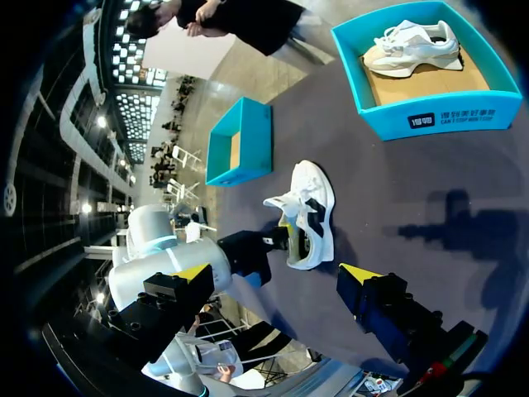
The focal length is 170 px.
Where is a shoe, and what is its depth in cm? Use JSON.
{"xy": [307, 206], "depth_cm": 41.7}
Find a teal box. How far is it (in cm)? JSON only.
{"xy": [249, 116], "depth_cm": 58.6}
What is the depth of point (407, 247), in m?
0.285
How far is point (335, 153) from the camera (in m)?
0.436
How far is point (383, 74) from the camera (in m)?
0.275
